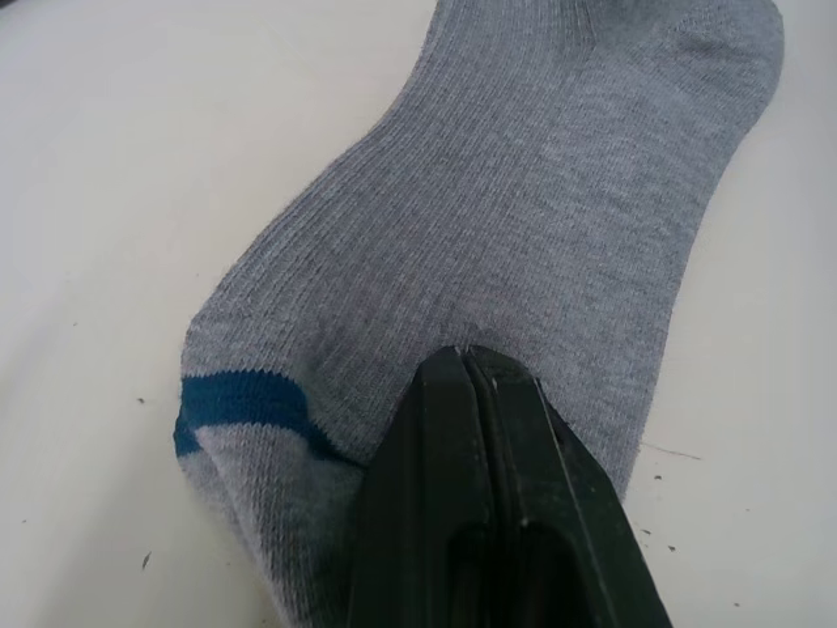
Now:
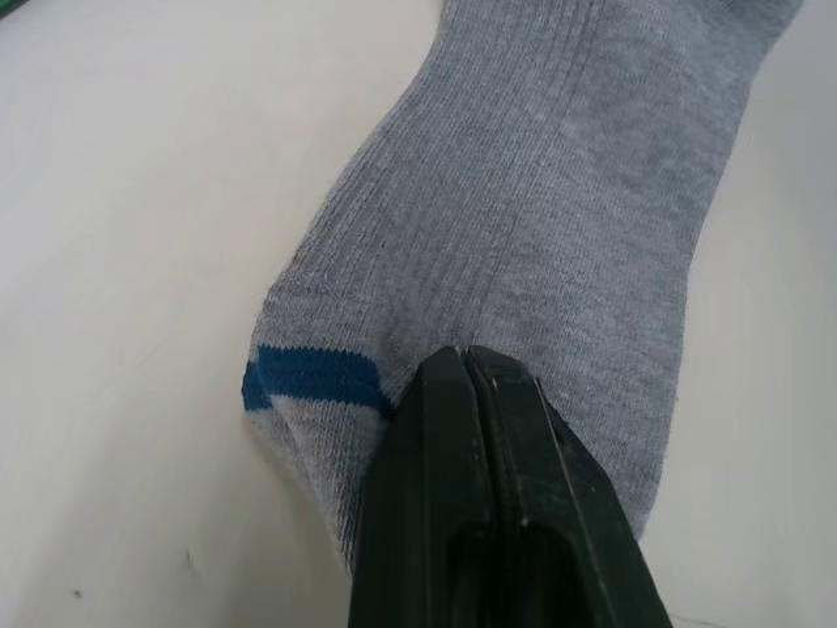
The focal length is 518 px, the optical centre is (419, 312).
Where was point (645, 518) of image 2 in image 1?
[654, 395]
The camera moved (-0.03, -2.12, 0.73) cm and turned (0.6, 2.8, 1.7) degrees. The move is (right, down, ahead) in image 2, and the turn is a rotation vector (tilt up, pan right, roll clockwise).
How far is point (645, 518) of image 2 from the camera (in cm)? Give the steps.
Same point in image 1: (654, 395)
Lens distortion: small
Without the rotation = (654, 395) rotated by (-0.6, -2.8, -1.7) degrees = (627, 392)
Shift in y = 392 − 518 = -126 px
Pixels from centre = 392 − 312 = 80 px
Depth = (focal length × move down − pixels from centre × move ahead) ÷ shift = (518 × (-2.12) − 80 × 0.73) ÷ (-126) = (-1098.16 − 58.4) ÷ (-126) = -1156.56 ÷ (-126) = 9.2 cm
